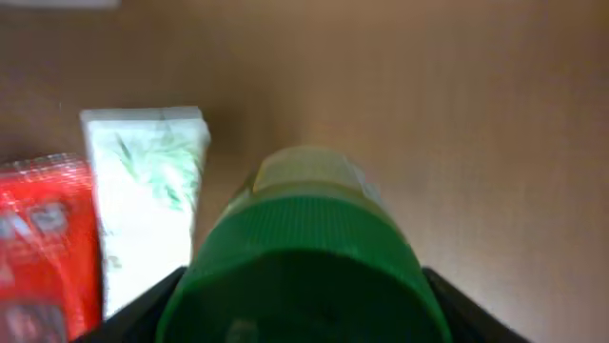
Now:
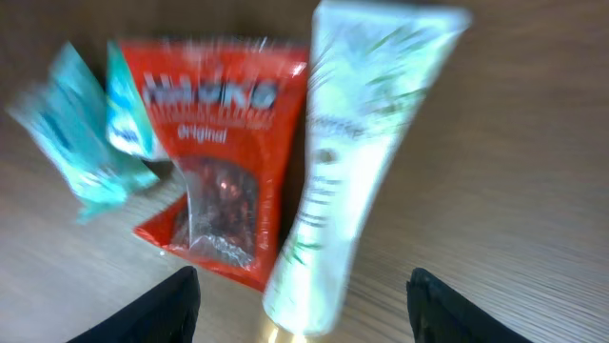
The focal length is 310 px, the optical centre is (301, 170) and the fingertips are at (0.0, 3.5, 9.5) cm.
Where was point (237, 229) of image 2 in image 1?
out of view
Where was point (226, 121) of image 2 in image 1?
[9, 255]
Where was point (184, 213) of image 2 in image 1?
out of view
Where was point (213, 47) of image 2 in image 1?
out of view
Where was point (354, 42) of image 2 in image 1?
[128, 147]
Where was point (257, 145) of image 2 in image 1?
[54, 269]
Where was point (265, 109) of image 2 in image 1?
[56, 229]
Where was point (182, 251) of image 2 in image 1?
out of view
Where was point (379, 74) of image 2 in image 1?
[155, 172]
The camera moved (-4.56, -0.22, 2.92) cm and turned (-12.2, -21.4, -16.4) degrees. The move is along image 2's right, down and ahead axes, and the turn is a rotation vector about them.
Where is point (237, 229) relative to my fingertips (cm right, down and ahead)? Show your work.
In image 1: out of view, so can't triangulate
Depth ~ 20.3 cm
Right of the camera = (x - centre x) * depth / focal length = (237 - 301) * 20.3 / 310 = -4.2 cm
Down from the camera = (y - centre y) * depth / focal length = (229 - 170) * 20.3 / 310 = 3.9 cm
From the fingertips = (right, down, depth) - fingertips = (-4.2, 3.9, 20.3) - (0.0, 3.5, 9.5) = (-4.2, 0.4, 10.8) cm
Between the fingers? no
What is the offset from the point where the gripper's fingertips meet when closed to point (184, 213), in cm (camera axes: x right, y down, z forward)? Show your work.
In image 1: out of view, so can't triangulate
Depth ~ 22.0 cm
Right of the camera = (x - centre x) * depth / focal length = (184 - 301) * 22.0 / 310 = -8.3 cm
Down from the camera = (y - centre y) * depth / focal length = (213 - 170) * 22.0 / 310 = 3.1 cm
From the fingertips = (right, down, depth) - fingertips = (-8.3, 3.1, 22.0) - (0.0, 3.5, 9.5) = (-8.3, -0.4, 12.5) cm
Between the fingers? no
